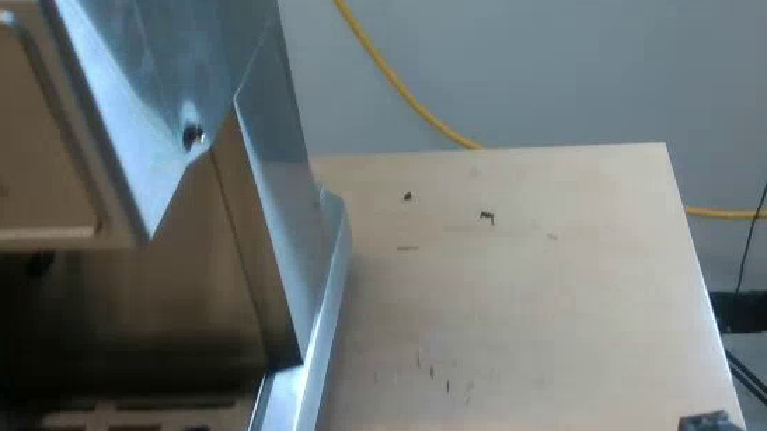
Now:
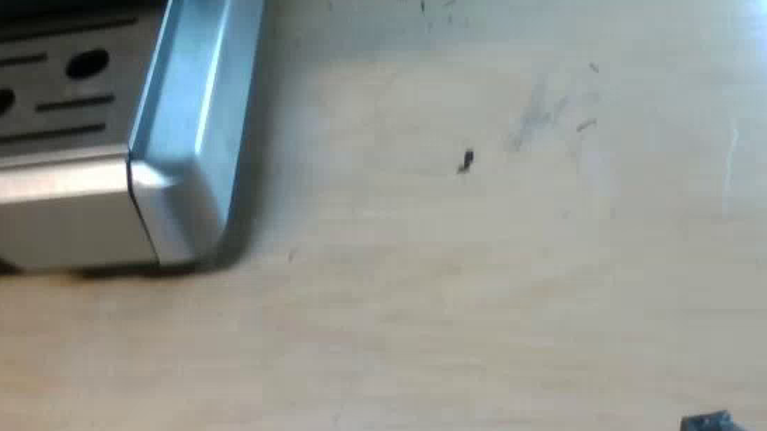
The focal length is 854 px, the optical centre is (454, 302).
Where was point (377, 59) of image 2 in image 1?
[409, 429]
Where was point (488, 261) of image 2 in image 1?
out of view
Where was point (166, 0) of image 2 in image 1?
[258, 385]
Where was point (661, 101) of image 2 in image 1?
out of view
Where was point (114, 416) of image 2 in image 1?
out of view
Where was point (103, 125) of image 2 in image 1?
out of view
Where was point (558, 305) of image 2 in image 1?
out of view
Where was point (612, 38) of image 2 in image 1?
out of view
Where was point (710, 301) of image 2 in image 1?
out of view
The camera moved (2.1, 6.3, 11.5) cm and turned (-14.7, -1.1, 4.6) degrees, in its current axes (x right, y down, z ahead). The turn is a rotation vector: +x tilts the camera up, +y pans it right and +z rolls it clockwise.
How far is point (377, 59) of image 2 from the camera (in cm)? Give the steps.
Same point in image 1: (409, 429)
Lens distortion: small
With the camera's turn undone = (409, 429) rotated by (14.7, 1.1, -4.6) degrees = (427, 211)
Disparity in y = 211 - 59 = 152 px
Pixels from centre = 211 - 302 = -91 px
Depth = (focal length × move down - pixels from centre × move ahead) / disparity = (854 × 6.3 - (-91) × 11.5) / 152 = (5380.2 - (-1046.5)) / 152 = 6426.7 / 152 = 42.3 cm
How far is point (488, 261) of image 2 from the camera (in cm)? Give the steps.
Same point in image 1: out of view, so can't triangulate
Depth by eye ≈ 34.7 cm
